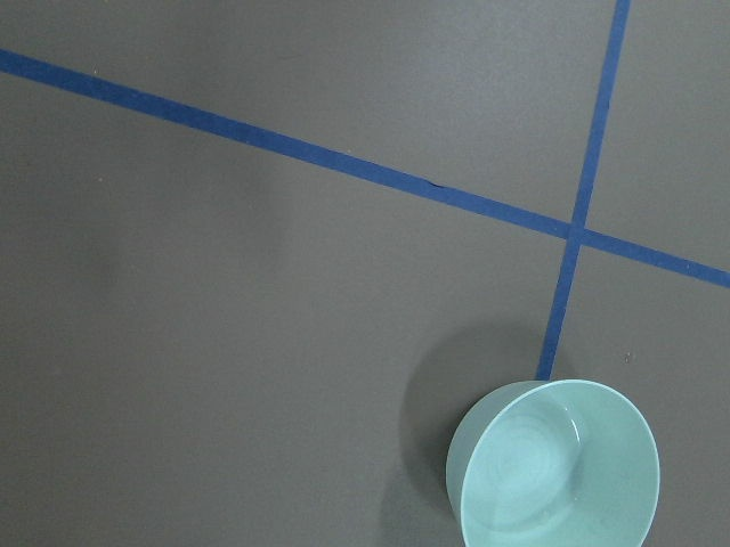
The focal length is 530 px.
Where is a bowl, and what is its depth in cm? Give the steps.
Position in the image: (553, 460)
Edges: (447, 463), (658, 463)
Apparent size = 658 - 447 = 211 px
True size ≈ 11.4 cm
Depth = focal length * true size / apparent size = 530 * 11.4 / 211 = 28.6 cm
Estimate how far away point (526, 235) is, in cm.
31.1
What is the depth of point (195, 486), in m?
0.27
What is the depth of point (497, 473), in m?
0.31
